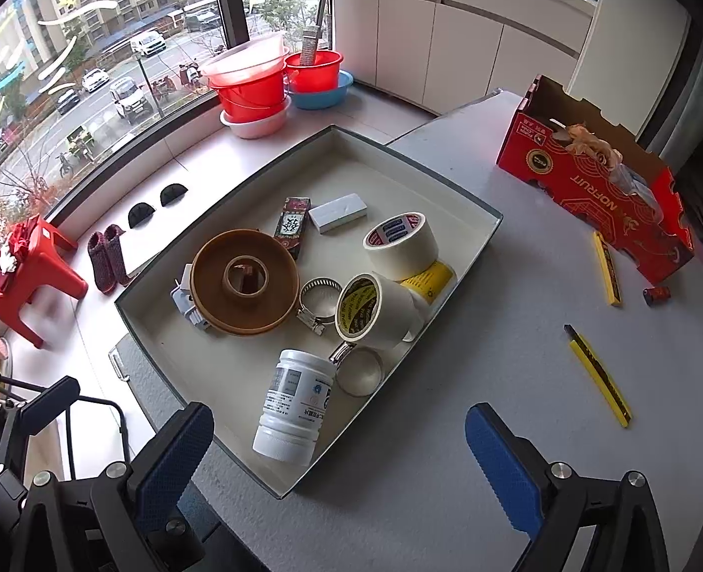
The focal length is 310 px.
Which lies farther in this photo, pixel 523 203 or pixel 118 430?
pixel 118 430

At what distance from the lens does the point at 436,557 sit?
15.1 centimetres

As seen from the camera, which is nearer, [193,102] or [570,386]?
[570,386]

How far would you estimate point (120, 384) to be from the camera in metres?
0.710

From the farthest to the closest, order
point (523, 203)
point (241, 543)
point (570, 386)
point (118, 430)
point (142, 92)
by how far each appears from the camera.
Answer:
point (142, 92), point (118, 430), point (523, 203), point (570, 386), point (241, 543)

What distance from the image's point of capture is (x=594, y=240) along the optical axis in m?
0.296

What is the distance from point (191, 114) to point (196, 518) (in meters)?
1.516

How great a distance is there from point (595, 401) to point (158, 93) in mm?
1724

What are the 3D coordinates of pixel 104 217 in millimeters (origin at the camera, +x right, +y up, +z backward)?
(-1128, 352, -1059)

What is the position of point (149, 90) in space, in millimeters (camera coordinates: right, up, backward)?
(-908, 943, -975)

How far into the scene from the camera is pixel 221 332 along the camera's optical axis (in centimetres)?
22.8

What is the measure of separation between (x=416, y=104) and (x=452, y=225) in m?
1.309

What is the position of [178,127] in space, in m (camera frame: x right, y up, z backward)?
(-0.789, 0.764, -1.129)

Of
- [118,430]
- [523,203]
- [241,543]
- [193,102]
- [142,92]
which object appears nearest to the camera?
[241,543]

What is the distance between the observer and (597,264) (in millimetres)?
278

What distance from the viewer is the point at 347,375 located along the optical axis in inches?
8.47

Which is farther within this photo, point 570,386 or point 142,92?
point 142,92

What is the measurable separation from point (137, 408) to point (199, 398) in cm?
74.3

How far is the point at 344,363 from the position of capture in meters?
0.218

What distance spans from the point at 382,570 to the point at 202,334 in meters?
0.232

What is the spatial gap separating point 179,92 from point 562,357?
167.1 cm

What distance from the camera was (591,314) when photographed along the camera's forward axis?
0.247m

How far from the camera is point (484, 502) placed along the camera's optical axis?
17.1 centimetres
